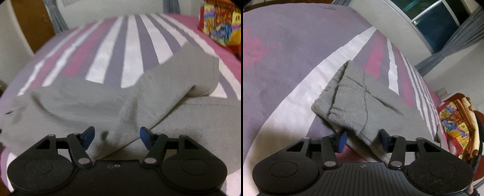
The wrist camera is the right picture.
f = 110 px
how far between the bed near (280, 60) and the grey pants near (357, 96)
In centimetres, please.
13.5cm
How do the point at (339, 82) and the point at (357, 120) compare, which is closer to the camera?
the point at (357, 120)
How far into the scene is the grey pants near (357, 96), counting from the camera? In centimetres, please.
16.8cm
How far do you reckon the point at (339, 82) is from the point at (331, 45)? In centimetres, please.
12.5cm
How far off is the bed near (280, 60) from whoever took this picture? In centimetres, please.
12.5cm
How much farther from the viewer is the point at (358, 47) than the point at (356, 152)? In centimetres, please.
19.1cm
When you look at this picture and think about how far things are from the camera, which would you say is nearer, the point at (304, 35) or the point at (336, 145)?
the point at (336, 145)
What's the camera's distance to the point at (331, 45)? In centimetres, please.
22.9cm
